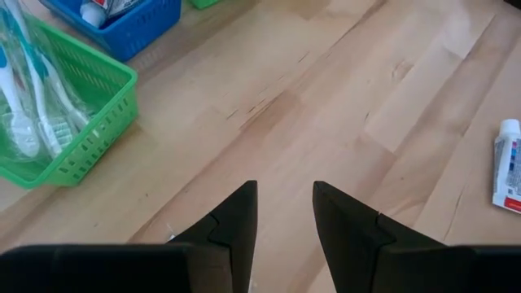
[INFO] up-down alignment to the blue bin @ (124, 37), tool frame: up by 7.1 cm
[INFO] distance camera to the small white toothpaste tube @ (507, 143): 28.1 cm
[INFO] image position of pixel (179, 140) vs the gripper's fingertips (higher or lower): higher
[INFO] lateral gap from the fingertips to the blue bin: left by 14.4 cm
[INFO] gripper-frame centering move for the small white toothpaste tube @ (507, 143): right by 25.3 cm, then down by 3.5 cm
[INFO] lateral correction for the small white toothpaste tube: right by 25.3 cm
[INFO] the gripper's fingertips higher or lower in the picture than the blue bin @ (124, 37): lower
